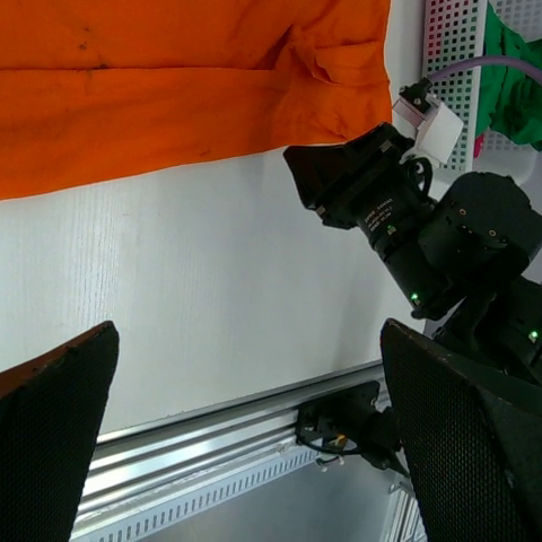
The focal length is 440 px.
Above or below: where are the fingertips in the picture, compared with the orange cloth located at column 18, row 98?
Below.

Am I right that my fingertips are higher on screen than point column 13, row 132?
No.

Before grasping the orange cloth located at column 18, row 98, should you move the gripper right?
No.

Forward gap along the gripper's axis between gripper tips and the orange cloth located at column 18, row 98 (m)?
0.228

